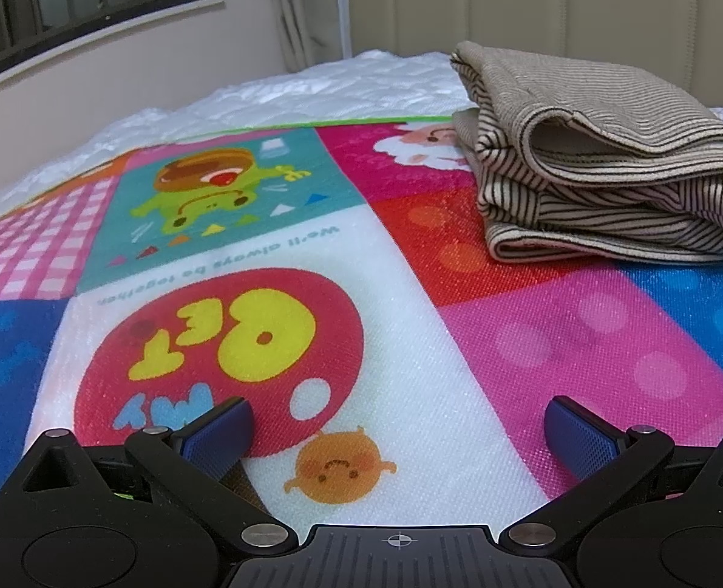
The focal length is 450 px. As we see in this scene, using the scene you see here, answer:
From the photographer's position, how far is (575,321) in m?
0.179

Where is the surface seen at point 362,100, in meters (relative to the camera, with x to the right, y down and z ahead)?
(-0.002, -0.229, 0.506)

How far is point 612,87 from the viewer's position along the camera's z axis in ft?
0.700

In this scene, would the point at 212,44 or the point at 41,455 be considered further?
the point at 212,44

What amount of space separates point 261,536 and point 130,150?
540 mm

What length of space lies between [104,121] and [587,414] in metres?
1.702

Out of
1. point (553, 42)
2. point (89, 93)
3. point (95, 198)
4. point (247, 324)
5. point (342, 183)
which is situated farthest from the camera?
point (89, 93)

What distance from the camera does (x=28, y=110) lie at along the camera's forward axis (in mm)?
1162

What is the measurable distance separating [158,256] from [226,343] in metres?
0.107

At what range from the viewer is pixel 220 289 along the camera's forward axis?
0.724ft

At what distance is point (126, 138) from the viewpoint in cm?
58.4

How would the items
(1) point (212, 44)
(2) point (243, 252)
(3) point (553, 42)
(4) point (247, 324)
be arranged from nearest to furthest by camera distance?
1. (4) point (247, 324)
2. (2) point (243, 252)
3. (3) point (553, 42)
4. (1) point (212, 44)

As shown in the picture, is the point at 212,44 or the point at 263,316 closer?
the point at 263,316

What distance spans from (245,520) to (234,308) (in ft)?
0.493

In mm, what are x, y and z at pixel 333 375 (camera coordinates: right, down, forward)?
(-11, 31, 170)

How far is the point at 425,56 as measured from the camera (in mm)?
714

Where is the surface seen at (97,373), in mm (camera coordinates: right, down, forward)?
(-124, 36, 184)

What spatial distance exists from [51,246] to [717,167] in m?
0.418

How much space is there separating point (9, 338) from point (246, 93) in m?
0.563

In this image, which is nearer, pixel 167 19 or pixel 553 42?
pixel 553 42

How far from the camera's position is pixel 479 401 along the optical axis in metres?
0.155

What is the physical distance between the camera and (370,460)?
141 mm

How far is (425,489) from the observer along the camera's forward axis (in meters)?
0.130
